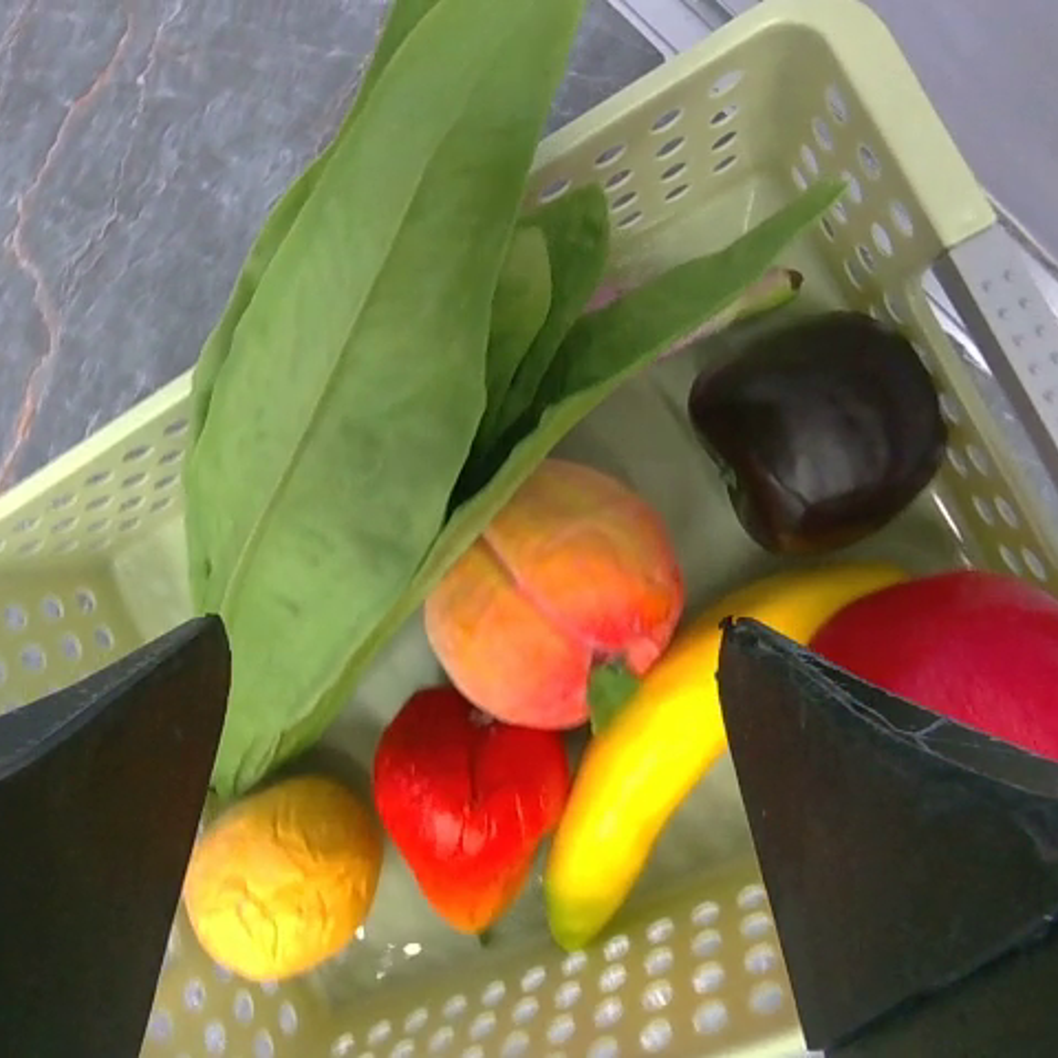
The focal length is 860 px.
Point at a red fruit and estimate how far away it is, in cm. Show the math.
Location: (468, 787)
Opposite edges: (375, 774), (537, 844)
Size in the image = √((537 − 375)² + (844 − 774)²) = 176 px
Actual size ≈ 5.0 cm
Distance = focal length × actual size ÷ size in the image = 860 × 5.0 ÷ 176 = 24.4 cm
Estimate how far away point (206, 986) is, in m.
0.269
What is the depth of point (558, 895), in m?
0.257
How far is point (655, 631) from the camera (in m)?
0.221
